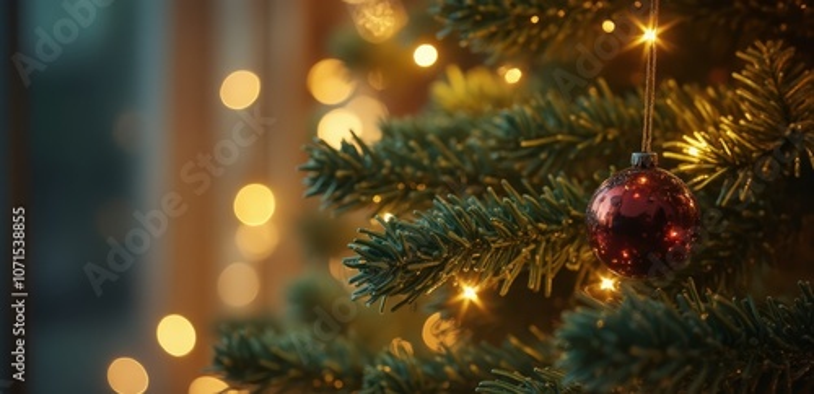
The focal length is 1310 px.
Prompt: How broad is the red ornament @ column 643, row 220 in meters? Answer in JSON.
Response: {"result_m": 0.059}

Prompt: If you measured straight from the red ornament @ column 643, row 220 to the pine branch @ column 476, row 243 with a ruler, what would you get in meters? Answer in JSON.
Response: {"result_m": 0.091}

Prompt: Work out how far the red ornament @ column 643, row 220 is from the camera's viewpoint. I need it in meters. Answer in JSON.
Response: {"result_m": 0.685}

